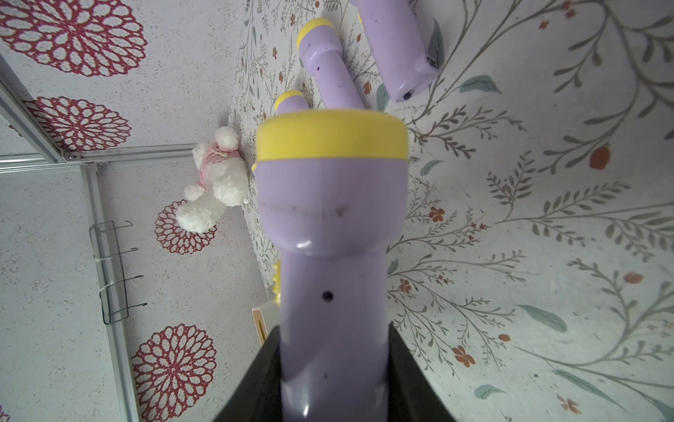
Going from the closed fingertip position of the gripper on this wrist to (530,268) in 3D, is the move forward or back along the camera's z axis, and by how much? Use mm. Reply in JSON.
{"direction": "forward", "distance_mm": 64}

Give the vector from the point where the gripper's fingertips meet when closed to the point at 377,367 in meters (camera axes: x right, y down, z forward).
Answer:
(0.013, -0.004, -0.021)

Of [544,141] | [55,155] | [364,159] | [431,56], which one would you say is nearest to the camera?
[364,159]

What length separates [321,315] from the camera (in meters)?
0.068

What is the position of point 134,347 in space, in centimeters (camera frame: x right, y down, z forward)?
(-52.1, 34.2, 61.4)

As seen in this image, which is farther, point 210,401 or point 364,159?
point 210,401

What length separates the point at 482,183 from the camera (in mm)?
174

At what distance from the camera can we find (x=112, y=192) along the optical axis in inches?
27.12

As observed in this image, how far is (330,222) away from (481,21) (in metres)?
0.178

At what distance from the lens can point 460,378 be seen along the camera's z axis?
221mm

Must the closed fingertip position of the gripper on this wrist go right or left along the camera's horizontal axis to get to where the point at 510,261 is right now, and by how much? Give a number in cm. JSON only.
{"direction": "right", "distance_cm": 12.6}

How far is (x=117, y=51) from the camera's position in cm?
47.3

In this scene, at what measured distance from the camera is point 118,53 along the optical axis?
1.558 feet

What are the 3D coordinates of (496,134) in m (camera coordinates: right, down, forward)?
(0.111, -0.046, 0.160)

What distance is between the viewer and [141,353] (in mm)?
617

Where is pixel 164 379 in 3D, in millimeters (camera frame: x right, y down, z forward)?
(-450, 427, 623)

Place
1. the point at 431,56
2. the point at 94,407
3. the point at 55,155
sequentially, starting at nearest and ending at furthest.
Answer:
the point at 431,56
the point at 94,407
the point at 55,155

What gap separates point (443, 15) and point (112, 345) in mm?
879

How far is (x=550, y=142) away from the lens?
139mm

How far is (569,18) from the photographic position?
12.3 centimetres

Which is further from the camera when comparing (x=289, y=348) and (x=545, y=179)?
(x=545, y=179)

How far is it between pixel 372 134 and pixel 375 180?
0.011 meters

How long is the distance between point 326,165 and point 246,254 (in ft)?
2.710

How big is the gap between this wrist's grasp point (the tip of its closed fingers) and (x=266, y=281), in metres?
0.675

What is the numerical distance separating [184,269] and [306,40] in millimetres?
723

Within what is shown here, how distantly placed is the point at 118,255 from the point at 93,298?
0.106 meters

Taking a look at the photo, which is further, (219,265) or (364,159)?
(219,265)
